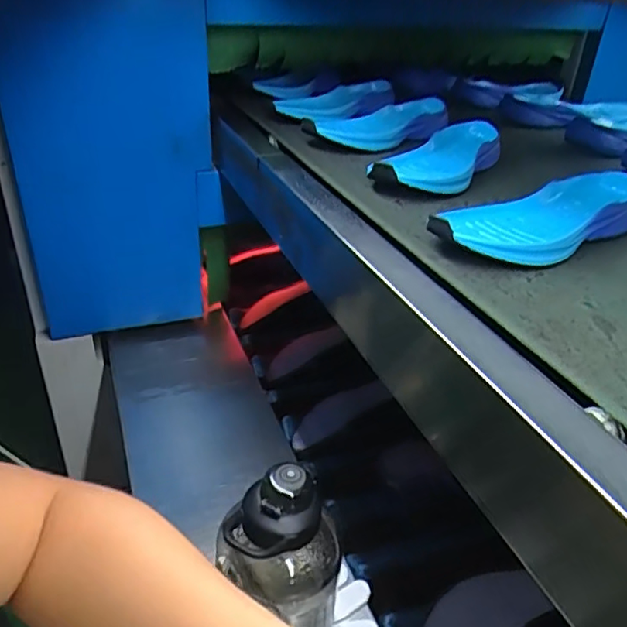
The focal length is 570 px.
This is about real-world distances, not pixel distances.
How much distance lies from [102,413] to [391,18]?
2.777ft

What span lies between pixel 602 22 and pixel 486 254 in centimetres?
91.3

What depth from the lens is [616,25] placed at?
1141 mm

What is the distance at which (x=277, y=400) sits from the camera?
100.6 cm

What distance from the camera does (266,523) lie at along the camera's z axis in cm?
52.2

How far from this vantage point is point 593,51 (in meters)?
1.186

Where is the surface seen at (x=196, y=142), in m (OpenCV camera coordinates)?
(-0.174, -0.255, 0.852)

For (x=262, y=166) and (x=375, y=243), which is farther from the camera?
(x=262, y=166)

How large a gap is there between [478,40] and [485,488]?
0.867 m

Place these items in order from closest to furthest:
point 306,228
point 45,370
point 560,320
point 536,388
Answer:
point 536,388 → point 560,320 → point 306,228 → point 45,370

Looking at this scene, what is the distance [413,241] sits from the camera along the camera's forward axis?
0.576 meters

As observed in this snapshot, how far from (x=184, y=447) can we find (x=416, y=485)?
364 millimetres

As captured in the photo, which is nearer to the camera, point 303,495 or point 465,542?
point 303,495

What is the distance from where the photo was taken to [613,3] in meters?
1.104

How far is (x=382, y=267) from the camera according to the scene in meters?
0.498

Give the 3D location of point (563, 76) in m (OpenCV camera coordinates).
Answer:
(0.532, -0.504, 1.218)

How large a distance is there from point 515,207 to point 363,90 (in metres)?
0.514

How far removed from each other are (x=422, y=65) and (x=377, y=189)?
0.577 meters

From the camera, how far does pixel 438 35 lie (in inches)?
40.93

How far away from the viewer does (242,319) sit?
116.1 centimetres

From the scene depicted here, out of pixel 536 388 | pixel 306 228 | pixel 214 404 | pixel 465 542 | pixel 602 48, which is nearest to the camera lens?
pixel 536 388

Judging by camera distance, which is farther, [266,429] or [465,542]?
[266,429]

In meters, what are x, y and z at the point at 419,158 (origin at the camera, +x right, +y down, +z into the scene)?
(0.136, -0.199, 0.734)
